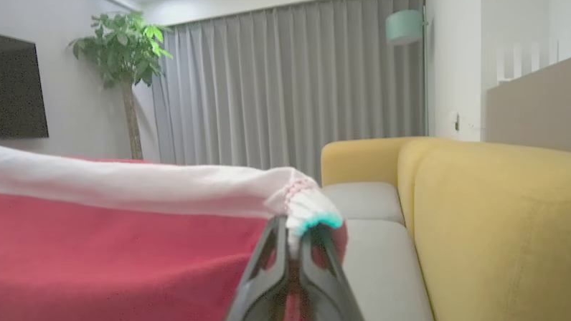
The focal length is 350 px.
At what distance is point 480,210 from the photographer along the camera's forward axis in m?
0.541

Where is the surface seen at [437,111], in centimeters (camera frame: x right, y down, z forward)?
(120.6, -38.8, 283.5)

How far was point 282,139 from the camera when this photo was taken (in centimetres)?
393.8

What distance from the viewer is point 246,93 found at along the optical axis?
400.2 centimetres

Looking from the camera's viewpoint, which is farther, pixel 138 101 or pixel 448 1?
pixel 138 101

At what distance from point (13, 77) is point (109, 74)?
0.907 m

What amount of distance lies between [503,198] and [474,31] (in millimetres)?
1526

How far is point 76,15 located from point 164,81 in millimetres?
1154

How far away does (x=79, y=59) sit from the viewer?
3.225 m

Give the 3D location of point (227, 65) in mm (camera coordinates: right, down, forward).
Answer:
(-637, -1041, 4033)

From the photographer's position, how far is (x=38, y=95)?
2.742 metres

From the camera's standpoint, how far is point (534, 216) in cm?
40.9

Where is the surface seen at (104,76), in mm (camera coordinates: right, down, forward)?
(-1701, -786, 3416)

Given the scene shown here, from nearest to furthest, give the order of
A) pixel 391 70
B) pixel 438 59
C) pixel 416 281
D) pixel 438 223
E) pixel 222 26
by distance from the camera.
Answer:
pixel 438 223
pixel 416 281
pixel 438 59
pixel 391 70
pixel 222 26

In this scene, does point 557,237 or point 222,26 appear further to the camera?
point 222,26

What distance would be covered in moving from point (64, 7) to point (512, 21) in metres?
3.341

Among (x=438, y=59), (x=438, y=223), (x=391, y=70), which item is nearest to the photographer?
(x=438, y=223)

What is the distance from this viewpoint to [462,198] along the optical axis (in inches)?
25.89

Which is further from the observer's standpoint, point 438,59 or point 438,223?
point 438,59

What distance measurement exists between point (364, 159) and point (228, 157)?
5.855ft

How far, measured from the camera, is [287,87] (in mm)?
3884

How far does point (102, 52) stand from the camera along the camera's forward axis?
330.5 centimetres

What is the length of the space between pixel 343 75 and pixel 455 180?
312.5cm
